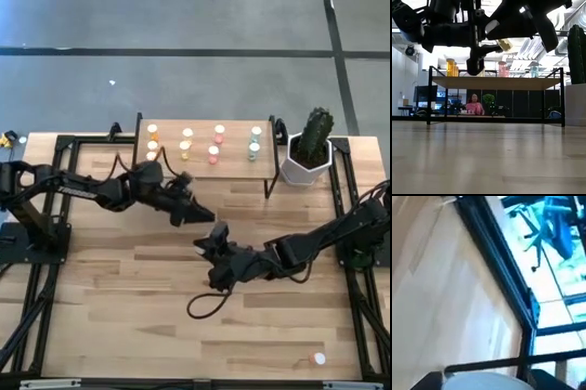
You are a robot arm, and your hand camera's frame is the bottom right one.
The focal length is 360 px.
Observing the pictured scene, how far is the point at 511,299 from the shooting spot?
2.174 ft

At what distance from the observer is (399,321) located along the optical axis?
363mm

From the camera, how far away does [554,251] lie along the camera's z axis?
370.6 cm

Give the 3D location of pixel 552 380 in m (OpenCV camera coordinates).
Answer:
(0.017, 0.024, 0.098)

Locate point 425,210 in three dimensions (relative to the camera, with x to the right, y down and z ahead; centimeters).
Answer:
(-8.1, -10.3, 45.8)

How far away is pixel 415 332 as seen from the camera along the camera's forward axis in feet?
1.267

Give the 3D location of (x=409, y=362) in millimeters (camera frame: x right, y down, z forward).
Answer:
(-84, 73, 365)

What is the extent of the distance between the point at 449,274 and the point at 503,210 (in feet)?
0.990

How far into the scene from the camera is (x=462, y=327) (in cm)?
48.7

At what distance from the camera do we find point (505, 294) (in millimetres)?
653

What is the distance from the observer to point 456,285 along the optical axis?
494 mm

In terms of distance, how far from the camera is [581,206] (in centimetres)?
223.0

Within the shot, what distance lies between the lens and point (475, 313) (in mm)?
532
